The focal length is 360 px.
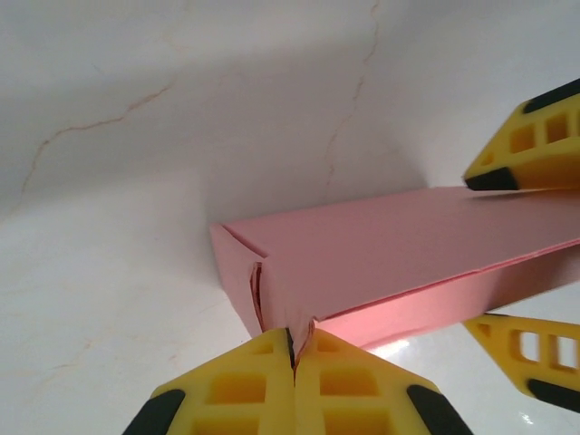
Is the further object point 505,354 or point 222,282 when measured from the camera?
point 222,282

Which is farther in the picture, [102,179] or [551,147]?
[102,179]

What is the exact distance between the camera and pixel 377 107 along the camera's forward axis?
24.2 centimetres

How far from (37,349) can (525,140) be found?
0.241 meters

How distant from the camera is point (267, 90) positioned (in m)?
0.217

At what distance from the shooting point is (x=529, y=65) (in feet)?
0.959

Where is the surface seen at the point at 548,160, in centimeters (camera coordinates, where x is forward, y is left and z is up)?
(13.5, -9.9, 2.1)

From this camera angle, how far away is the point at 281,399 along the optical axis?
6.0 centimetres

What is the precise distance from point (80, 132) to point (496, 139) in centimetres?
19.9

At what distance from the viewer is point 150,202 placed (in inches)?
7.54

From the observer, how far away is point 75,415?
0.574 feet

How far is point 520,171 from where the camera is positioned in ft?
0.479

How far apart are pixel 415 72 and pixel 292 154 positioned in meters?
0.115

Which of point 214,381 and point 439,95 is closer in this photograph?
point 214,381

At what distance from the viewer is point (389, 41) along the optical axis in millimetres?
247

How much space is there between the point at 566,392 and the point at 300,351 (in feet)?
0.303

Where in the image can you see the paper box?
(390, 244)

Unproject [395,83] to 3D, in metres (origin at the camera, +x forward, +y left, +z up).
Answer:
(0.247, -0.073, 0.093)
